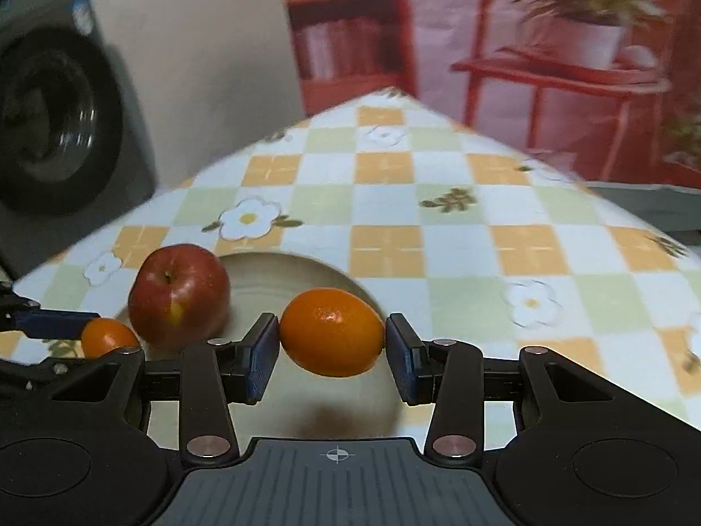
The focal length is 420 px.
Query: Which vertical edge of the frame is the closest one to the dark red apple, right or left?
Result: Left.
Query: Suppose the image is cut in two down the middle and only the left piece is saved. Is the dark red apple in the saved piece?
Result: Yes.
